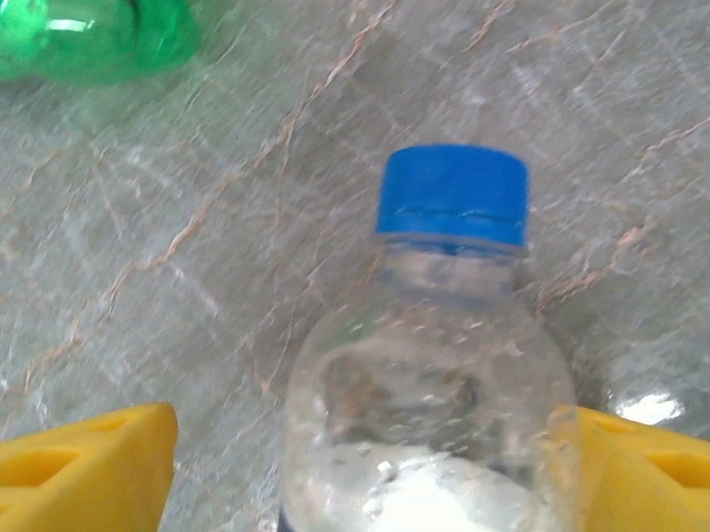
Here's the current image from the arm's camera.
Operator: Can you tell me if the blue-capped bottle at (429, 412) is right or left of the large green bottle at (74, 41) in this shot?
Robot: right
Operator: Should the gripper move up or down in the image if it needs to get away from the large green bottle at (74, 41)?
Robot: down
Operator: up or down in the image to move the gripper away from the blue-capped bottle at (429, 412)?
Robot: down
